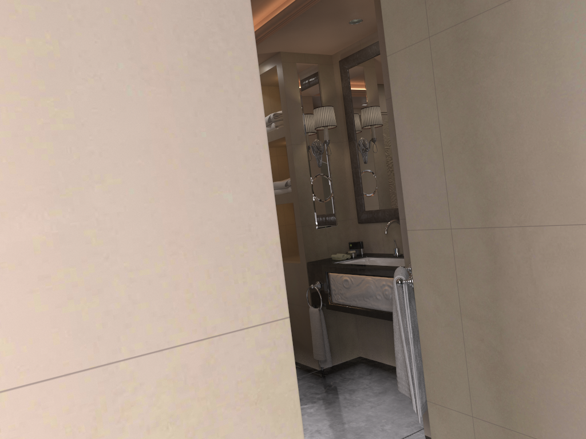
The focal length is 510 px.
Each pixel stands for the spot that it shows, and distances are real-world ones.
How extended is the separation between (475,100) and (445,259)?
0.53 m

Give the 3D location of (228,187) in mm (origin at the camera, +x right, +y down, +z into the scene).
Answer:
(-77, -38, 601)

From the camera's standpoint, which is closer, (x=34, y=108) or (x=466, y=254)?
(x=34, y=108)

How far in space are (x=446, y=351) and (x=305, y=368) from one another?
244 cm

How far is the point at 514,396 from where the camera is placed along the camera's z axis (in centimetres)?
155

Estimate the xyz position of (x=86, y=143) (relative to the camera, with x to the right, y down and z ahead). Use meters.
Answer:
(-0.21, -0.08, 0.52)

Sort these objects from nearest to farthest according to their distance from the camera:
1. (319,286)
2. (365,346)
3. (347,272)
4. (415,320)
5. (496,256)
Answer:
1. (496,256)
2. (415,320)
3. (347,272)
4. (319,286)
5. (365,346)

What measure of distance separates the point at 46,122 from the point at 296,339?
387 centimetres

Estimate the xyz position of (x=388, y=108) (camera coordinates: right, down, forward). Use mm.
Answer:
(499, -583, 2657)

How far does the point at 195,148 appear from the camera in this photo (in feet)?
1.91

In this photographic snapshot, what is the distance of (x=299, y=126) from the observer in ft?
13.0

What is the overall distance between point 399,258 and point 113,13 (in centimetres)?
324

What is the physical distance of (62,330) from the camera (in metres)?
0.50

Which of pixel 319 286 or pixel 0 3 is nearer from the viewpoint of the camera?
pixel 0 3

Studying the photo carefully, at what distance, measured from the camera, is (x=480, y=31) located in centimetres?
150

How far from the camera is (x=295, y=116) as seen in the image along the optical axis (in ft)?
13.0

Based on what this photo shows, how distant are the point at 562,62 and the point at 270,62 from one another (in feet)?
9.84

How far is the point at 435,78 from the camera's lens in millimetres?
1660

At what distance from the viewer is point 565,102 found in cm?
131

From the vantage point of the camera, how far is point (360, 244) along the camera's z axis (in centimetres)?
401

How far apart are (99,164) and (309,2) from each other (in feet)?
9.42

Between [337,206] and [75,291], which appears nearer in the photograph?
[75,291]

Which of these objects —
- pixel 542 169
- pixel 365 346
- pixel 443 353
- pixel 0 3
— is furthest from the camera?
pixel 365 346
